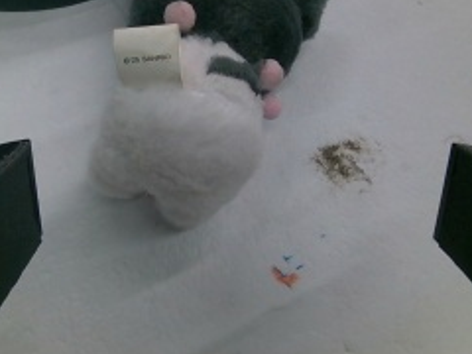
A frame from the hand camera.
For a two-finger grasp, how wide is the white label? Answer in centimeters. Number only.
1.6
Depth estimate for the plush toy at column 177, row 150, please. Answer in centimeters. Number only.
11.0
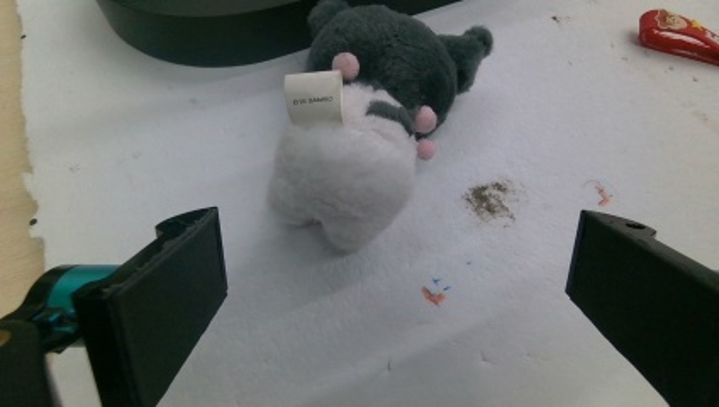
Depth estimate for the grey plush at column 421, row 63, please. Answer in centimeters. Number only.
13.8
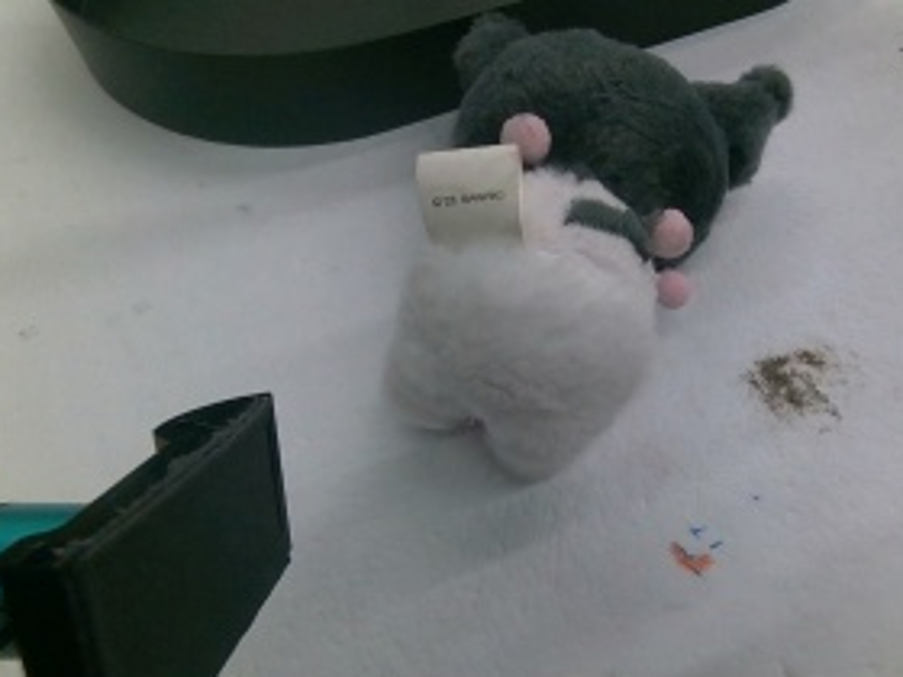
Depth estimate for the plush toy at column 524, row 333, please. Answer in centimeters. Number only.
11.5
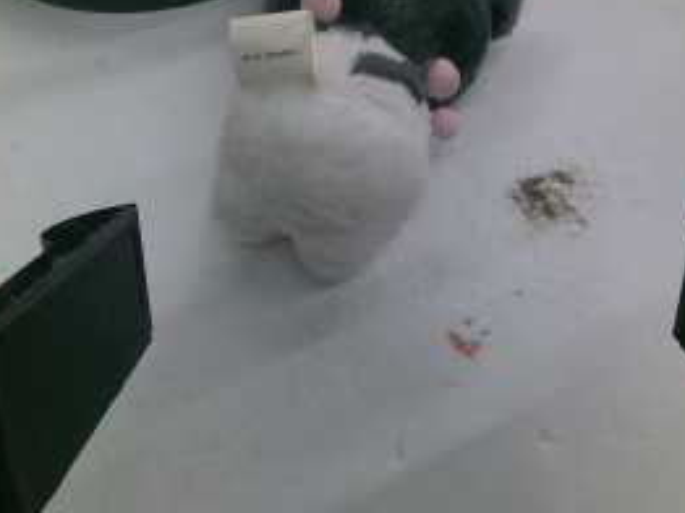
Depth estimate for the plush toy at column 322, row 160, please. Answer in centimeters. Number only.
11.4
